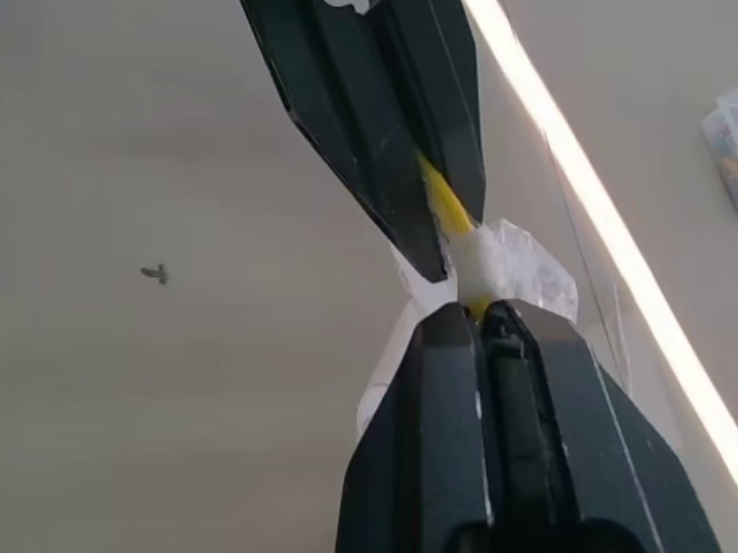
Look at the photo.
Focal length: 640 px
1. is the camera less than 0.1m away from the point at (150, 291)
No.
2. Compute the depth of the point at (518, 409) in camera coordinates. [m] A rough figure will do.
0.07m.
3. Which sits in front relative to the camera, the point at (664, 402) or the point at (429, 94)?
The point at (429, 94).
